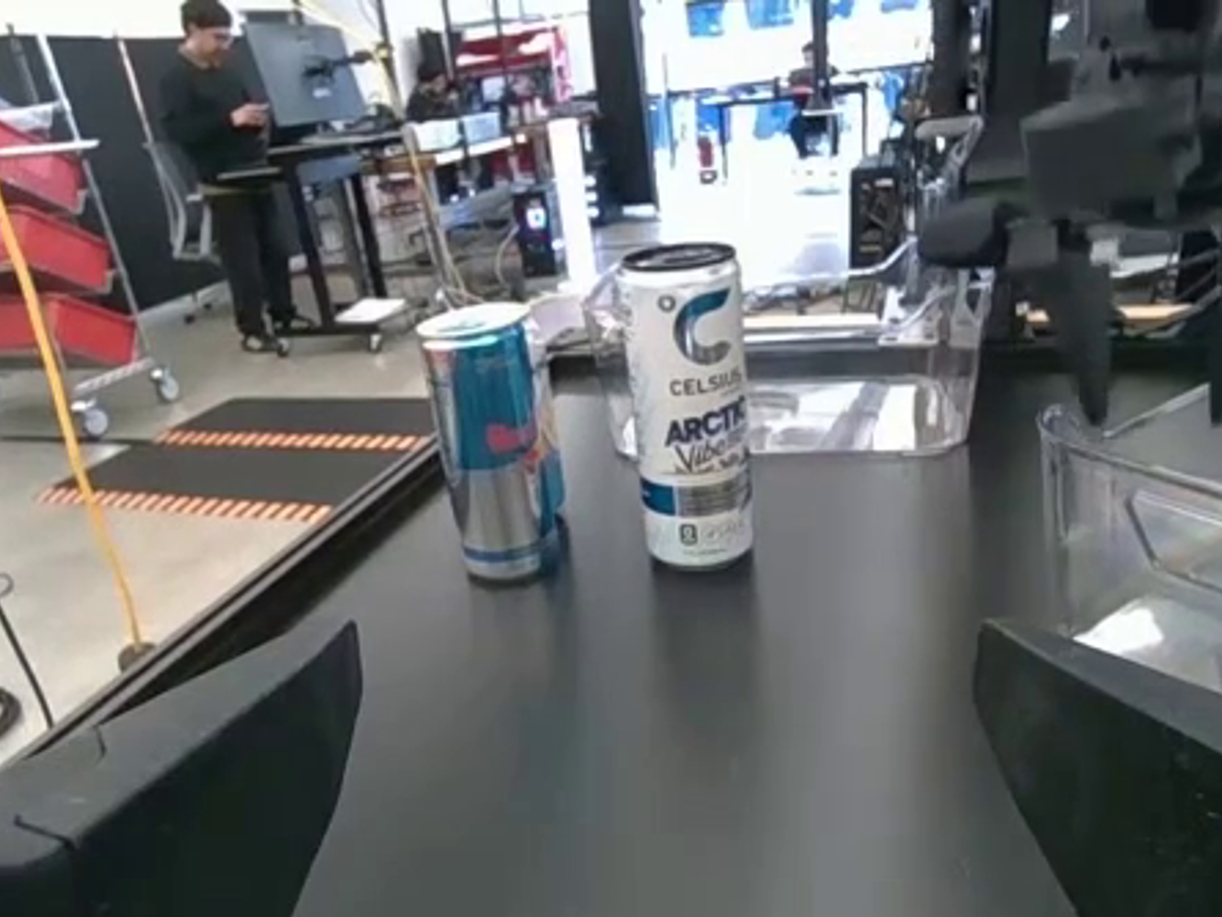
Q: Can you estimate how wide the can at pixel (679, 275) actually is?
Options: 0.054 metres | 0.035 metres | 0.023 metres
A: 0.054 metres
Q: What is the longest measurement of the can at pixel (679, 275)?
Options: 0.317 metres | 0.161 metres
A: 0.161 metres
